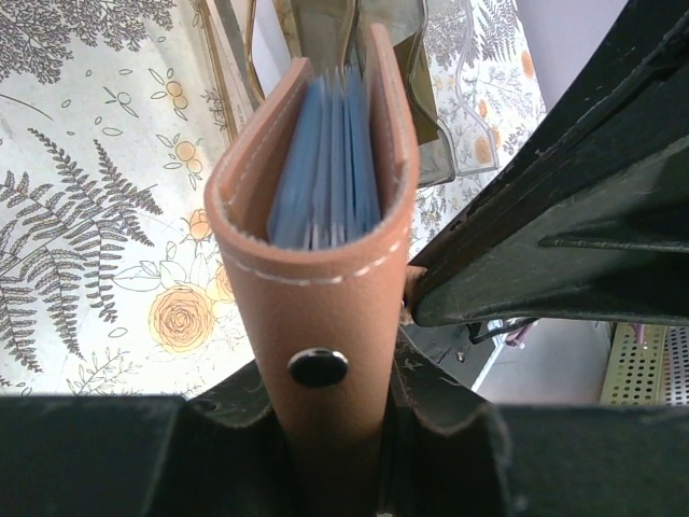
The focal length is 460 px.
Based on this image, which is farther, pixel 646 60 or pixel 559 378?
pixel 559 378

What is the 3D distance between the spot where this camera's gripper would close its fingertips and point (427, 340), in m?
0.293

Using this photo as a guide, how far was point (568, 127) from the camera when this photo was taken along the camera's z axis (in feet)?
0.334

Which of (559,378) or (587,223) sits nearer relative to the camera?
(587,223)

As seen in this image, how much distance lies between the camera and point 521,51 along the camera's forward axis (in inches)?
25.43

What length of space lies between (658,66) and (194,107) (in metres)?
0.250

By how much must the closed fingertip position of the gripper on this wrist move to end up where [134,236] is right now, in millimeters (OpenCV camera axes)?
(-114, -32, 101)

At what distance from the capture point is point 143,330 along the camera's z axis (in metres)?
0.250

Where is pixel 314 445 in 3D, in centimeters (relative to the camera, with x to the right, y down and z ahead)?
(-0.5, 2.9, 7.2)

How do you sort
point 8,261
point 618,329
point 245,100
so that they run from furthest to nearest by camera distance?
point 618,329 > point 245,100 > point 8,261

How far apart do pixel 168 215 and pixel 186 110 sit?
66 mm

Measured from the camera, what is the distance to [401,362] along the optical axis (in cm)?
9.7

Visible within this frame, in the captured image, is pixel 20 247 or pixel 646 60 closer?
pixel 646 60

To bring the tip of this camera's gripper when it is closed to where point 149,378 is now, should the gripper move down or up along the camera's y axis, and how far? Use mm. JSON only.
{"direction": "down", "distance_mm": 44}

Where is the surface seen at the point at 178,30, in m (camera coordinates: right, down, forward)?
(-0.100, -0.136, 0.278)

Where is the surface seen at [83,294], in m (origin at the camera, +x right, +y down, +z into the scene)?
(-0.129, 0.018, 0.230)

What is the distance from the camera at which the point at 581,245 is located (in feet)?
0.345

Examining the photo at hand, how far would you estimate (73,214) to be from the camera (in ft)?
0.756

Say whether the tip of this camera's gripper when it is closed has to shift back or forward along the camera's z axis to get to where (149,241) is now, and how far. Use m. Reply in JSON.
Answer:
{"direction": "forward", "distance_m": 0.107}

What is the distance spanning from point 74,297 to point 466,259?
202mm

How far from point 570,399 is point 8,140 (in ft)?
2.334

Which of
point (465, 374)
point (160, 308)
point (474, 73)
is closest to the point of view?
point (160, 308)

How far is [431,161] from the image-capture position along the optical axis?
374 millimetres

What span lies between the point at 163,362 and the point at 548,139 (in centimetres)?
22.7

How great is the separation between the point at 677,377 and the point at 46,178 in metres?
0.845

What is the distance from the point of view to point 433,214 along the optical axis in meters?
0.455

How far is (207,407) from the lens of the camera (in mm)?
72
